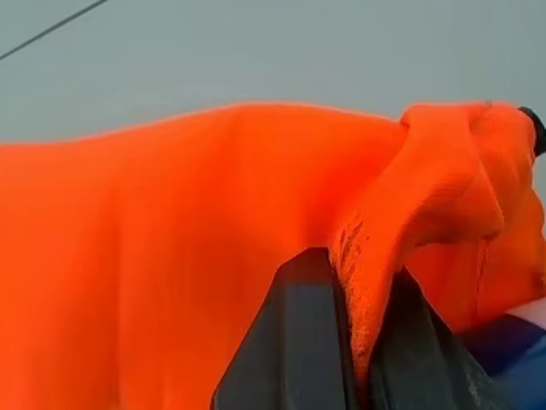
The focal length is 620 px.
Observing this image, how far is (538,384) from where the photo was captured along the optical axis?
85 millimetres

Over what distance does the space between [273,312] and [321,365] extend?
1.1 centimetres

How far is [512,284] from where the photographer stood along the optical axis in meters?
0.111

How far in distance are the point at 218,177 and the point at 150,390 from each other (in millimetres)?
39

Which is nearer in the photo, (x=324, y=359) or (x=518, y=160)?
(x=324, y=359)

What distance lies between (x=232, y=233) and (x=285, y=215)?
0.010 meters

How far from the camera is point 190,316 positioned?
0.354ft

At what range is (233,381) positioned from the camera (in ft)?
0.213

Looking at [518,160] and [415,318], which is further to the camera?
[518,160]

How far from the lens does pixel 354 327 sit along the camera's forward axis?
71 millimetres

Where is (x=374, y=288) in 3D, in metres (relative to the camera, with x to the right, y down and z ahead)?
(0.012, 0.010, 0.073)

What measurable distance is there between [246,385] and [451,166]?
0.136ft

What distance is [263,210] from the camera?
0.355 ft

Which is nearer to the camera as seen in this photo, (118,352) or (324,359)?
(324,359)

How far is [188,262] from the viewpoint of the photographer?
4.36 inches

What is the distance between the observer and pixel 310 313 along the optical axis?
72 mm

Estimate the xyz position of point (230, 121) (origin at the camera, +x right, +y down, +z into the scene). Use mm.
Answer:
(-8, -16, 119)

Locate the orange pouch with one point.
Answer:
(89,316)
